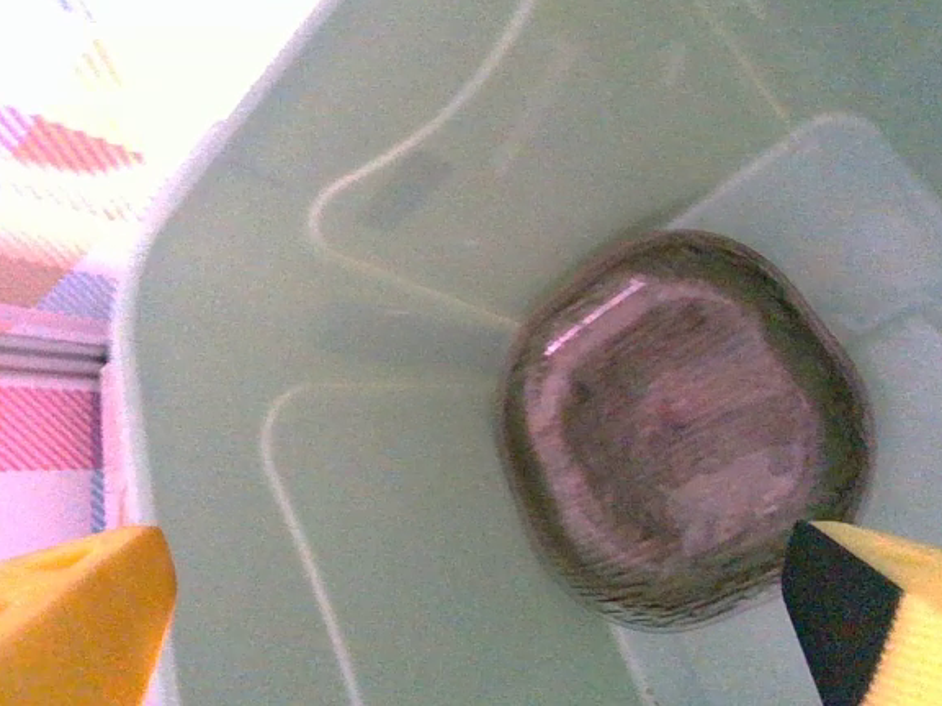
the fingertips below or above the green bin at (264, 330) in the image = below
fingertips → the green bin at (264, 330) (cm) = 16.4
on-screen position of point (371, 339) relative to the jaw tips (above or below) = above
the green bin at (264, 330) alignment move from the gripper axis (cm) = 7.7 left, then 3.6 down
